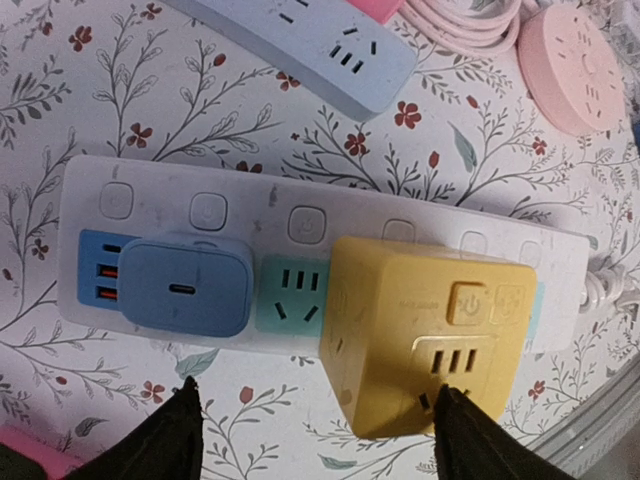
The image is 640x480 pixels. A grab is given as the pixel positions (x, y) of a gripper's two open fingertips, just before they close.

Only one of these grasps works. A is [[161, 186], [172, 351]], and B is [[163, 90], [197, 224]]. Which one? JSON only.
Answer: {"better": "A", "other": "finger_hits_object"}

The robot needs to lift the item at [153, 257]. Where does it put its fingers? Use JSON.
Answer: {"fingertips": [[203, 361], [209, 180]]}

